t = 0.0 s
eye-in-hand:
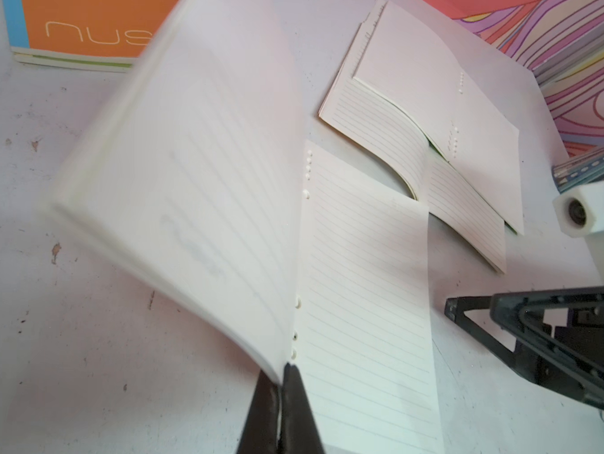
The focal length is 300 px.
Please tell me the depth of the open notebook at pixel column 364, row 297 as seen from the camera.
25.4 centimetres

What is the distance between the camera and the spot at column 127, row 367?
15.7 centimetres

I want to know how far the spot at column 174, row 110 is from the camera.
6.0 centimetres

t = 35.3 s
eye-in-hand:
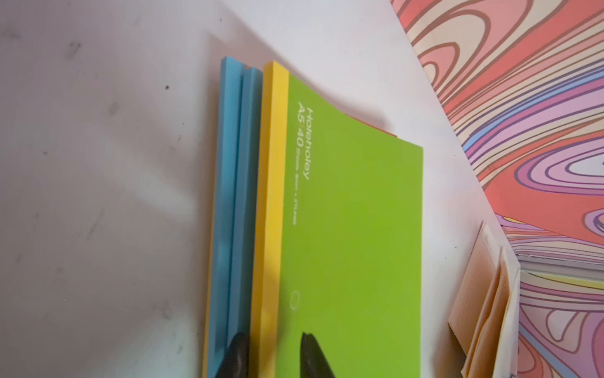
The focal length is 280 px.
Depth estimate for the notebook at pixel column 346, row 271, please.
13.6 centimetres

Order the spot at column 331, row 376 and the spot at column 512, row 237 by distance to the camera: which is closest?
the spot at column 331, row 376

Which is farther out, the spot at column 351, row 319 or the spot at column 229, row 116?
the spot at column 351, row 319

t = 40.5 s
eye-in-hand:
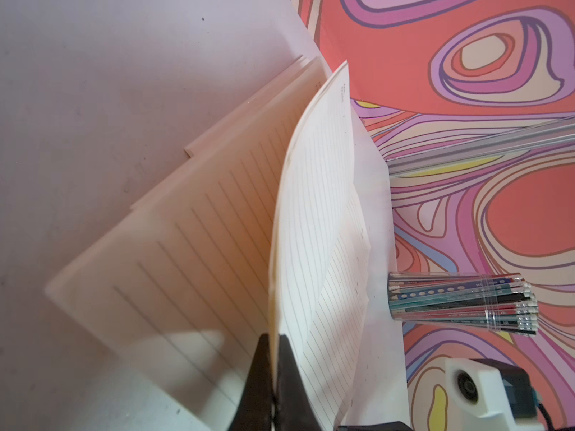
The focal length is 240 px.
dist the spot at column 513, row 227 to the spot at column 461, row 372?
45.9 centimetres

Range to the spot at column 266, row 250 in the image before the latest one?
9.6 centimetres

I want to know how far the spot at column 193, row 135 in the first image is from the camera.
6.5 centimetres

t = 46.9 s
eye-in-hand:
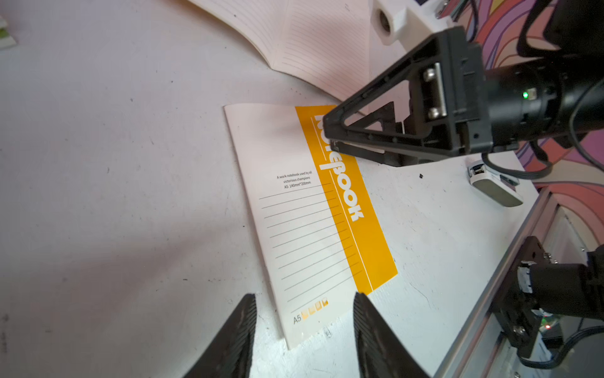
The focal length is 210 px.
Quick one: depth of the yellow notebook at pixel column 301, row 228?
19.9 centimetres

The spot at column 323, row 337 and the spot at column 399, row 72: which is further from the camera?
the spot at column 323, row 337

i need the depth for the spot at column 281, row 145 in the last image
21.8 centimetres

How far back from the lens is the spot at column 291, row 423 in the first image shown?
7.1 centimetres

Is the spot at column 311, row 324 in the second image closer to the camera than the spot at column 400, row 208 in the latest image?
yes

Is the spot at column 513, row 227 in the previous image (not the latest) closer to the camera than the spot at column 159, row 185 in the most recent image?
no

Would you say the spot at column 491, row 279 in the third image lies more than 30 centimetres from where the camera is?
yes

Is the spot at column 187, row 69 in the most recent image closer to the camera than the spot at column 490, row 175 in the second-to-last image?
yes

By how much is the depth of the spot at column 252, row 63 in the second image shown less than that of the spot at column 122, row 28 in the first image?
7.4 centimetres

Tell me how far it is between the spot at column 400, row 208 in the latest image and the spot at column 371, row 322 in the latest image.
21.1 centimetres

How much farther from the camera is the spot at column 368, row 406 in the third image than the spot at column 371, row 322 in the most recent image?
22.9 centimetres

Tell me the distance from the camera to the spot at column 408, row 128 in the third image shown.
53.0 centimetres

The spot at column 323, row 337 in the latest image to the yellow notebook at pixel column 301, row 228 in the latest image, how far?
8.6 centimetres

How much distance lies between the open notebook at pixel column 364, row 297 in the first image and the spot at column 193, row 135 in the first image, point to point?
21.6 centimetres

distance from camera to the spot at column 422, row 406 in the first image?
25.2 centimetres

